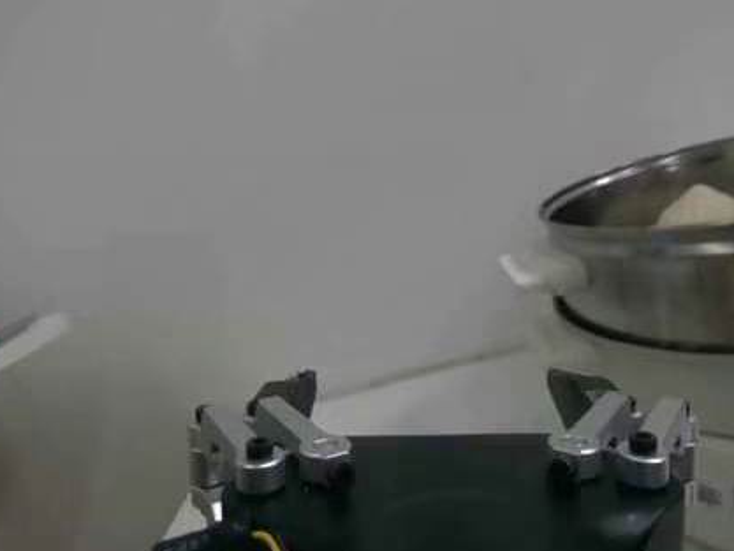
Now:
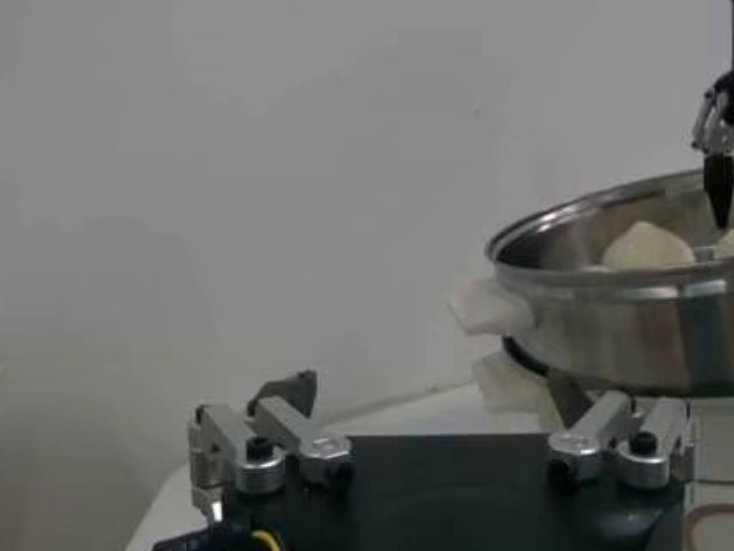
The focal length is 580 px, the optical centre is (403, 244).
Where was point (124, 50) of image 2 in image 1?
[180, 19]
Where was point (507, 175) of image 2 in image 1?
[558, 141]
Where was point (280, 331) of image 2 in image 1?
[330, 296]
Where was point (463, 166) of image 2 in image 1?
[513, 132]
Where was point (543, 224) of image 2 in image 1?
[597, 187]
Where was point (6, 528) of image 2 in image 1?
[77, 475]
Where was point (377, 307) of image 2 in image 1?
[425, 273]
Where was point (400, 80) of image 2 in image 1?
[450, 45]
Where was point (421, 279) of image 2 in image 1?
[469, 245]
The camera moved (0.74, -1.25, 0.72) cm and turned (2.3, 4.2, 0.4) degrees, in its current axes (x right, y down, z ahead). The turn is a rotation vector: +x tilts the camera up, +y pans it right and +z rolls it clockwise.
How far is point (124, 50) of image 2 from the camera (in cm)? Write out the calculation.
In image 1: (180, 19)
Lens distortion: small
Without the rotation = (180, 19) rotated by (-2.3, -4.2, -0.4) degrees = (132, 41)
Disparity in y = 41 - 50 = -9 px, too small to triangulate
Depth by eye ≈ 64.3 cm
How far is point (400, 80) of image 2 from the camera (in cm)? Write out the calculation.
In image 1: (450, 45)
Lens distortion: small
Without the rotation = (450, 45) rotated by (-2.3, -4.2, -0.4) degrees = (406, 71)
Disparity in y = 71 - 80 = -9 px, too small to triangulate
Depth by eye ≈ 67.9 cm
